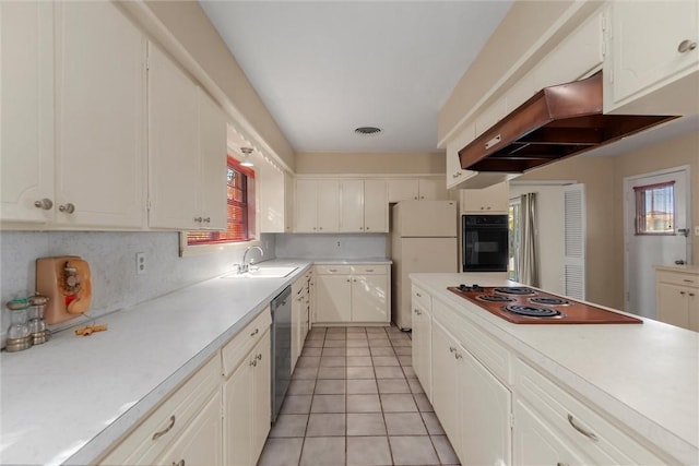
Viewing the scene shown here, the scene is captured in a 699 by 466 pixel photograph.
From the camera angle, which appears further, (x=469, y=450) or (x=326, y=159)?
(x=326, y=159)

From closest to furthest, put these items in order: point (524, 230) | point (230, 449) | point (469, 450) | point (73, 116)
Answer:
point (73, 116) < point (230, 449) < point (469, 450) < point (524, 230)

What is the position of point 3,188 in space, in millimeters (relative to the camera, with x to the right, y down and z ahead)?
(-818, -106, 697)

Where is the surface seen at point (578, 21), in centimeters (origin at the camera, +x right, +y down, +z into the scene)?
(97, -90, 125)

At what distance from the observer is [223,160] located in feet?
6.38

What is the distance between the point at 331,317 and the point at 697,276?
4.01m

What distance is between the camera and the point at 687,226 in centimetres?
348

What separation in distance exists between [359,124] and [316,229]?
170 cm

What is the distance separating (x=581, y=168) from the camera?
449 centimetres

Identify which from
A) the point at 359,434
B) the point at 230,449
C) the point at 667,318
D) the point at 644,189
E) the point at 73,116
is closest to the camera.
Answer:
the point at 73,116

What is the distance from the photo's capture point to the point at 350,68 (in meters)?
2.23

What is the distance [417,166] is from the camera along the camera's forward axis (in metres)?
4.48

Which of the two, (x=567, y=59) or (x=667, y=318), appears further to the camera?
(x=667, y=318)

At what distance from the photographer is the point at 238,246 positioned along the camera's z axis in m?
3.13

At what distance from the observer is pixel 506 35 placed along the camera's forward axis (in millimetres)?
1722

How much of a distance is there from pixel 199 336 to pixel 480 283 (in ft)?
6.30

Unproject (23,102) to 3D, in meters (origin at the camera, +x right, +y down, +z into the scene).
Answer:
(-0.83, -0.33, 0.75)

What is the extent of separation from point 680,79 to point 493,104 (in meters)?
1.23

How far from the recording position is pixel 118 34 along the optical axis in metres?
1.06

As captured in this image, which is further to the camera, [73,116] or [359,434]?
[359,434]

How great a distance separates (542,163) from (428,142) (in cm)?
235

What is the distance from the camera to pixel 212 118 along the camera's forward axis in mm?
1782

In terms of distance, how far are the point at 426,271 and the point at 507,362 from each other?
2.84 metres
